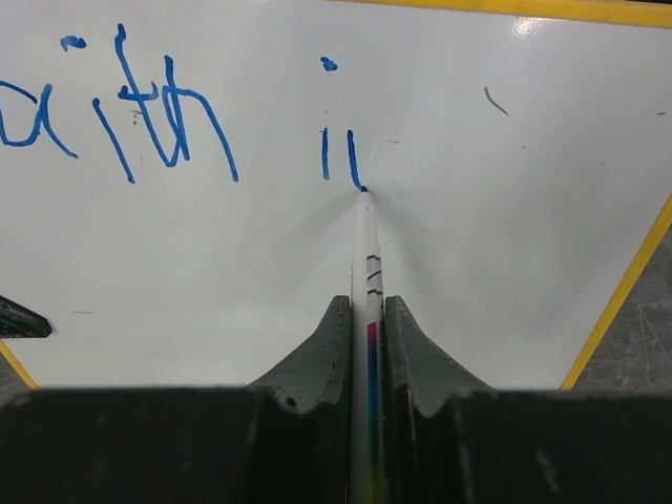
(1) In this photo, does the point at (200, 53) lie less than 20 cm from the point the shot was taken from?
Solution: yep
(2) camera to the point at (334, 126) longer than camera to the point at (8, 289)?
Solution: nope
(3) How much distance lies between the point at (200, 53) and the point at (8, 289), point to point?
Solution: ~18.8 cm
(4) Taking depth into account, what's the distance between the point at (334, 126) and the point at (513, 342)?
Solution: ~14.7 cm
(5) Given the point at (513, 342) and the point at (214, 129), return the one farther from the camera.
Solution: the point at (513, 342)
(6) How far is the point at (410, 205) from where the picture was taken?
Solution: ~18.4 cm
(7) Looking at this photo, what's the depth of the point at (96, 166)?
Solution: ~19.7 cm
